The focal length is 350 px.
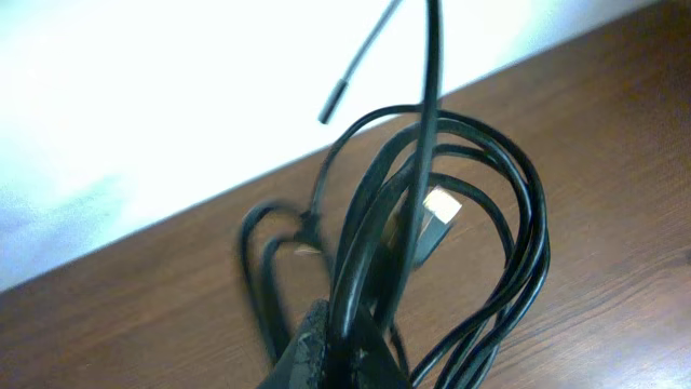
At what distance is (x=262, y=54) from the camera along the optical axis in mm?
404

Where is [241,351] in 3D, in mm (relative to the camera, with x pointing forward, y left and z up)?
(473, 143, -211)

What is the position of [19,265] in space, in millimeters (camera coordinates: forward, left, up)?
(508, 477, -101)

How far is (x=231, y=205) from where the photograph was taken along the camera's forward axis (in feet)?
1.88

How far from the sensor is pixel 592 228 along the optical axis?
0.51 meters

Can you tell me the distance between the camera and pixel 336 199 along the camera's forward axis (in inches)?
22.21

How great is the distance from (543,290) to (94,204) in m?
0.63

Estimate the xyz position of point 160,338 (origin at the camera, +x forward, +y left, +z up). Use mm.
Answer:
(489, 262, -201)

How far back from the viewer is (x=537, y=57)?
0.67m

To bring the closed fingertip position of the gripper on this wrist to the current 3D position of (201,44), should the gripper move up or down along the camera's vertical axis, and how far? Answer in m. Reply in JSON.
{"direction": "up", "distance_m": 0.190}

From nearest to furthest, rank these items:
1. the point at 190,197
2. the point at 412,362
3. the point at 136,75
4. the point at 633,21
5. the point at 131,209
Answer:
the point at 136,75 < the point at 412,362 < the point at 131,209 < the point at 190,197 < the point at 633,21

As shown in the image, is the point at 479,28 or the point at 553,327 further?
the point at 479,28

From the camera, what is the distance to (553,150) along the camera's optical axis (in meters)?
0.57

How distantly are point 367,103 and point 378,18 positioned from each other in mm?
148

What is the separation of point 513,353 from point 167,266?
505mm

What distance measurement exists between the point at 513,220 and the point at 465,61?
27.8 centimetres

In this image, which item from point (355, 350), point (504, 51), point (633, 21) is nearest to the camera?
point (355, 350)

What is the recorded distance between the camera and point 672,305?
0.46 m

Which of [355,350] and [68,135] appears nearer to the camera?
[355,350]

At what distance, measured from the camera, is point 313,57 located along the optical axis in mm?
441

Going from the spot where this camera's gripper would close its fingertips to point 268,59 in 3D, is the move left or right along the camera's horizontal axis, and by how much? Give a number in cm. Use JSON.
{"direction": "left", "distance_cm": 9.1}

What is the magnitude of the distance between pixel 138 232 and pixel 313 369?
60.4 cm

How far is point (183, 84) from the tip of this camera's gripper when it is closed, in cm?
37.9

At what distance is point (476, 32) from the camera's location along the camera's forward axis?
543 mm

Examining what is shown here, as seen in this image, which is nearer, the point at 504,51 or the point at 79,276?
the point at 79,276

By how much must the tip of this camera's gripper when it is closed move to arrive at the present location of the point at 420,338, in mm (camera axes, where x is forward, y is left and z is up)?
(367, -99, -155)

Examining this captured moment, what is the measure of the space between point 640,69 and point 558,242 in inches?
15.72
